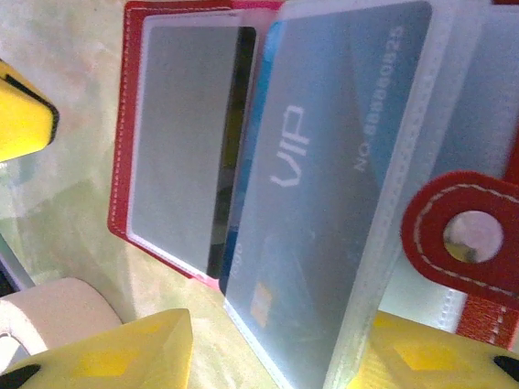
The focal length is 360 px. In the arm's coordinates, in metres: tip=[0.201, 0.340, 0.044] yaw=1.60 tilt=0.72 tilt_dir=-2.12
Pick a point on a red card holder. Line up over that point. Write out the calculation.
Red card holder: pixel (505, 287)
Spot straight below the gripper: (265, 323)
Gap right in the picture ≈ 0.052 m
Gap up in the picture ≈ 0.020 m
Picture right, in the arm's axes = (cos(yaw), sin(yaw)) = (cos(1.60), sin(1.60)) = (-0.029, 1.000)
Picture up, in the arm's axes = (-sin(yaw), cos(yaw)) = (-1.000, -0.029)
Move = gap right × picture right + gap up × picture up = 0.052 × (-0.029, 1.000) + 0.020 × (-1.000, -0.029) = (-0.022, 0.051) m
New position = tip + move = (0.201, 0.340) + (-0.022, 0.051) = (0.179, 0.391) m
Distance to move = √((-0.022)² + 0.051²) = 0.056 m
Lined up before moving (within 0.02 m)? 0.056 ≥ 0.02, so no
